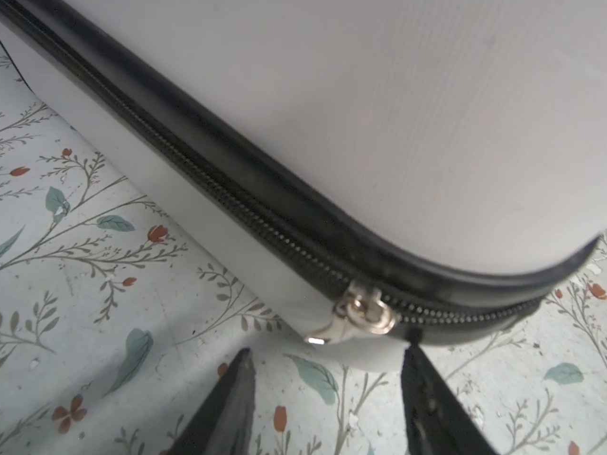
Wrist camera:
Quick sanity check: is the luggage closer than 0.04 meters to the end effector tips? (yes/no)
no

